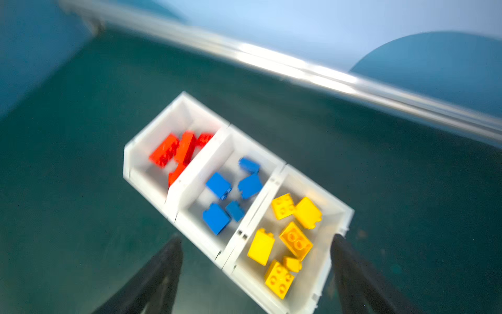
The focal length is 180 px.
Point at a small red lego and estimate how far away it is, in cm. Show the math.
Location: (161, 156)
Opposite edges: (155, 163), (177, 138)
Size in the image = √((177 − 155)² + (163 − 138)²) = 33 px
Real size ≈ 6.3 cm
Distance from the camera = focal length × real size ÷ size in the image = 180 × 6.3 ÷ 33 = 34.4 cm
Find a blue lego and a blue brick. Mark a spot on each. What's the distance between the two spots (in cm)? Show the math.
Blue lego: pixel (215, 216), depth ≈ 31.0 cm
Blue brick: pixel (250, 185), depth ≈ 33.3 cm
Difference across the image ≈ 7.7 cm
Depth difference = 33.3 − 31.0 = 2.3 cm
Distance = √(difference across the image² + depth difference²) = √(7.7² + 2.3²) = 8.0 cm
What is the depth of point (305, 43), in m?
0.388
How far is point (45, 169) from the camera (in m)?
0.373
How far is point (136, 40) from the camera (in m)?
0.542
